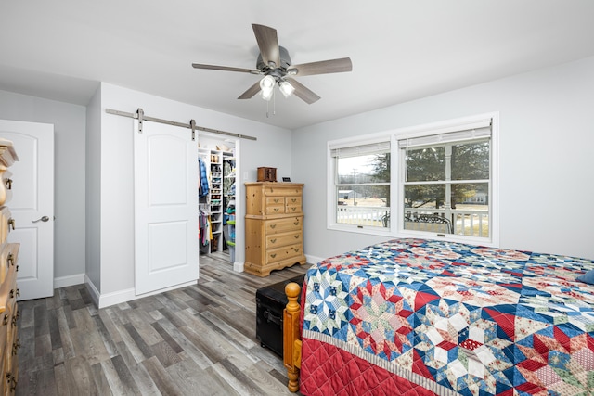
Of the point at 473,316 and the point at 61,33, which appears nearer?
the point at 473,316

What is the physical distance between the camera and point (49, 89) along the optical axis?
118 inches

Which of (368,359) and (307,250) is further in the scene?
(307,250)

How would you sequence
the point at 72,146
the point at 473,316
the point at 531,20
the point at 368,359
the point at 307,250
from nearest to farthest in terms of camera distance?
the point at 473,316 < the point at 368,359 < the point at 531,20 < the point at 72,146 < the point at 307,250

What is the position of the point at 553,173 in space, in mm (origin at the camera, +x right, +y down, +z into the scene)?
(2512, -236, 2490)

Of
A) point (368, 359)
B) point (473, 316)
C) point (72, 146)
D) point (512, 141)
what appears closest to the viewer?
point (473, 316)

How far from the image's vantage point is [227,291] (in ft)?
10.9

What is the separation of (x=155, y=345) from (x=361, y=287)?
1.88 m

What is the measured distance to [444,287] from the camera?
1.24m

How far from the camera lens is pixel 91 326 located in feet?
8.04

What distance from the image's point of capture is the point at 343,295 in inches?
57.1

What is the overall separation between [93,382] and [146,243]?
163 centimetres

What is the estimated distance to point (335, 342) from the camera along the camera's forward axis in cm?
144

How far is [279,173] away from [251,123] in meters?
1.03

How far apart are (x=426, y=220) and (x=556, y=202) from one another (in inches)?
49.7

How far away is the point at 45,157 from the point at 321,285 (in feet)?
12.4

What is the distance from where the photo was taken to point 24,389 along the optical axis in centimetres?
166

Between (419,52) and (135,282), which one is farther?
(135,282)

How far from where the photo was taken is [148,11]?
1727mm

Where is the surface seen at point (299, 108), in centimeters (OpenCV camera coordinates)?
(3, -128, 362)

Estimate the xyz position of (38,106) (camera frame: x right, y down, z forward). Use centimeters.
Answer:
(-332, -118, 326)

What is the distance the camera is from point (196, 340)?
2215 millimetres

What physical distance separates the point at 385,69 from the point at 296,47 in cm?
97
